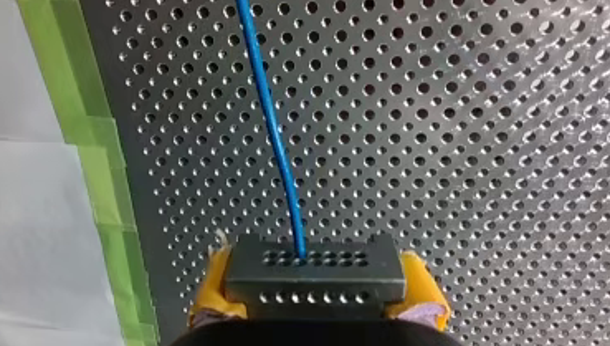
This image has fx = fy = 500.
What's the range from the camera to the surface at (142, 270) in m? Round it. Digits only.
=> 0.50
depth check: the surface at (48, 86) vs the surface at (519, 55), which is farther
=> surface at (48, 86)
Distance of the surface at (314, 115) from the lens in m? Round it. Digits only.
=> 0.40
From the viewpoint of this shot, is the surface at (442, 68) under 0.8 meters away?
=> Yes
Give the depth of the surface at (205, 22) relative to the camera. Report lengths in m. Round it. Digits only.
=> 0.37
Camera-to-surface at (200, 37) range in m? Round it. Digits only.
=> 0.38
